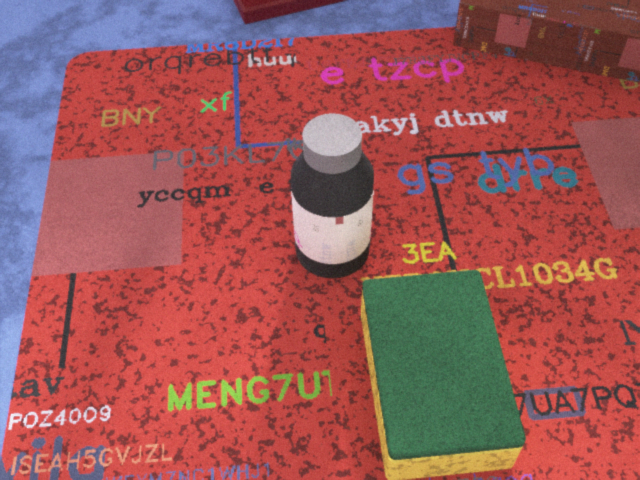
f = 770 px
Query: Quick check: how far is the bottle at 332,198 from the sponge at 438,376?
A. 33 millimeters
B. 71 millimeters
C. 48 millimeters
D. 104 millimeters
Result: D
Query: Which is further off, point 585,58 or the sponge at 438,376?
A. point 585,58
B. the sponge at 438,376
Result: A
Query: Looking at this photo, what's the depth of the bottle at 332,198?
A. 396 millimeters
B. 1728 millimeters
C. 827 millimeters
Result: A
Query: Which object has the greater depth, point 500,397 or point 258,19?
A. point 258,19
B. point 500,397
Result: A
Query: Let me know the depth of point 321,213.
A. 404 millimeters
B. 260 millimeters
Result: A
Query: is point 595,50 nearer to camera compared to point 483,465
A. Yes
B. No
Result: B
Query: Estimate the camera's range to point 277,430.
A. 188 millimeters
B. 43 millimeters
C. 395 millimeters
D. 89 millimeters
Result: C
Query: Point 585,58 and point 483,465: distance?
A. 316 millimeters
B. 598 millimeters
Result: A
